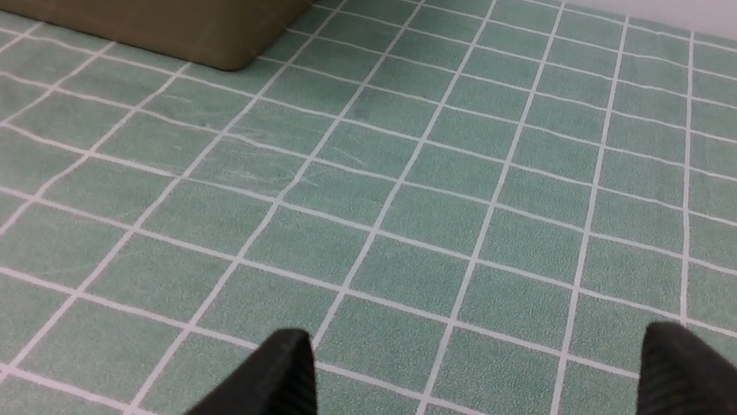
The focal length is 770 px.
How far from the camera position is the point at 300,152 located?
0.40 m

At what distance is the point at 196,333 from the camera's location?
31.0 centimetres

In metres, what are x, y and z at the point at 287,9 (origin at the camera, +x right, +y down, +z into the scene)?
(-0.049, -0.121, 0.477)

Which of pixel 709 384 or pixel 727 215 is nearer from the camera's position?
pixel 709 384

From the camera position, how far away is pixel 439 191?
1.258ft

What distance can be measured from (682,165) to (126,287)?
0.953ft

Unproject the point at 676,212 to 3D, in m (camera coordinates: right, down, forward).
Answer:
(0.158, 0.003, 0.383)

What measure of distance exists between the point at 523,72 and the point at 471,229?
16.1 cm

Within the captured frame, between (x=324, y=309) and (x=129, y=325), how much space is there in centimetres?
7.4

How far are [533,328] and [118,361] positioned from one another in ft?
0.53

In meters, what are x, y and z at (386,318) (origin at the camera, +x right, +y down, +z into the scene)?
(0.007, 0.046, 0.320)

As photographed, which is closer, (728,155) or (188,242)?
(188,242)

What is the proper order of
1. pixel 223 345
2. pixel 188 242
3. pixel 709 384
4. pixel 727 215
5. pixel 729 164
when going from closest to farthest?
pixel 709 384 < pixel 223 345 < pixel 188 242 < pixel 727 215 < pixel 729 164

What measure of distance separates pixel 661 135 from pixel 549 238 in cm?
12.7

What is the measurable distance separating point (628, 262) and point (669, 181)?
0.08 m

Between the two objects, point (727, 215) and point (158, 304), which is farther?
point (727, 215)

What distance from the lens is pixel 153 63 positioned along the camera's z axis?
0.46m

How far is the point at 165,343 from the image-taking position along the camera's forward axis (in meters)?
0.31

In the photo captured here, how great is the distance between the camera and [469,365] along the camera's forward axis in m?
0.30

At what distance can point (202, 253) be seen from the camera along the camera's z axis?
34.3 centimetres

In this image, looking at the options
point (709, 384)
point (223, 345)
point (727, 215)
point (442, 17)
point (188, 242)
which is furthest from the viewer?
point (442, 17)

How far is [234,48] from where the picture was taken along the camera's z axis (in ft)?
1.44

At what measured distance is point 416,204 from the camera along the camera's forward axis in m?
0.38
